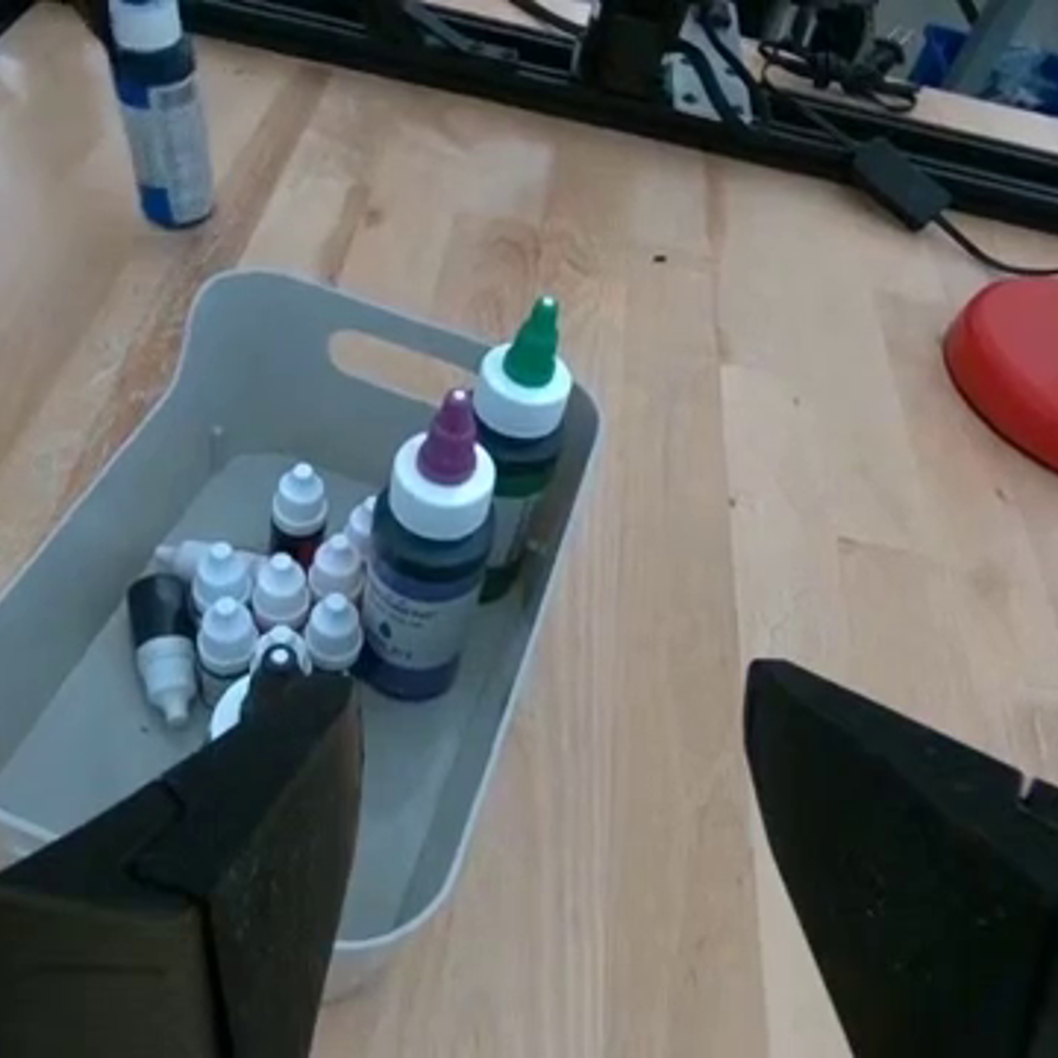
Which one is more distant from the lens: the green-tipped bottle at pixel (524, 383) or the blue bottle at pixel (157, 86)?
the blue bottle
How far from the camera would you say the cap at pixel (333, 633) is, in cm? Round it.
28 cm
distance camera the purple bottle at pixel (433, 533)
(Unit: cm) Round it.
25 cm
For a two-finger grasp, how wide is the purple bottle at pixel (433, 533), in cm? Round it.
3 cm
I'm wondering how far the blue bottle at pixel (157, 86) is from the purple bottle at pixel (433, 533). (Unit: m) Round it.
0.26 m
